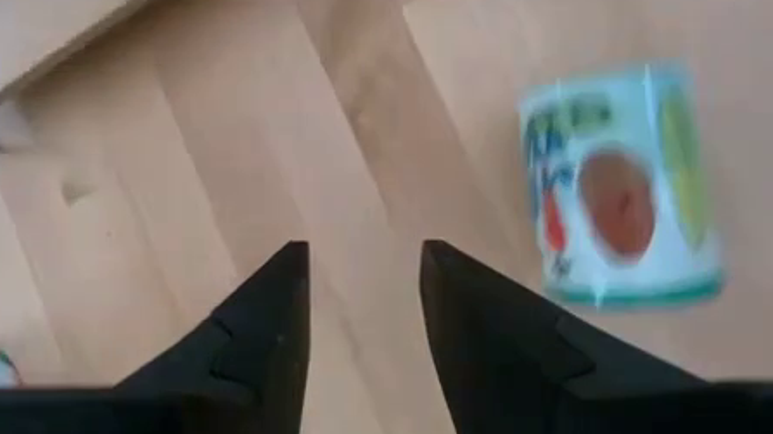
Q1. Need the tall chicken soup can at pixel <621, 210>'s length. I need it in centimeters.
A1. 8 cm

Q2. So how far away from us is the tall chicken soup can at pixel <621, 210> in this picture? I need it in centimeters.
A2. 20 cm

